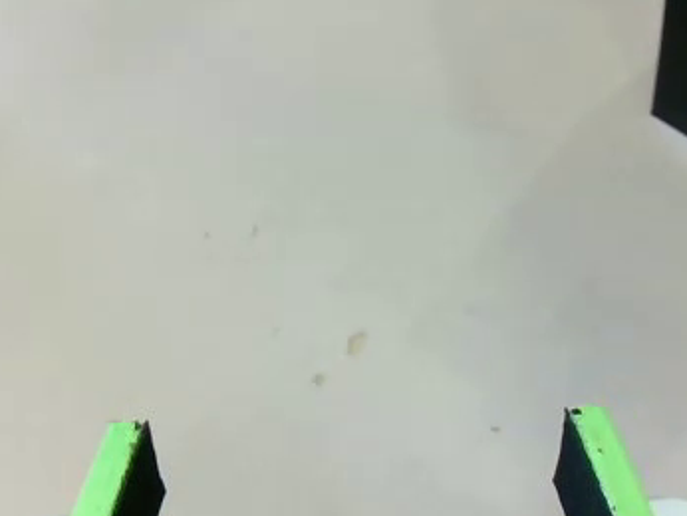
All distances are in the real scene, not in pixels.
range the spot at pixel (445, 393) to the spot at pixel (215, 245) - 0.136 m
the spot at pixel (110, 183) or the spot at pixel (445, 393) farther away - The spot at pixel (110, 183)
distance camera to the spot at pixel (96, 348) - 0.351 m
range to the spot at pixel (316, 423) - 0.306 m
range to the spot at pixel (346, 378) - 0.310 m
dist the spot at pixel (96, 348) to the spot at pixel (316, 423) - 0.124 m
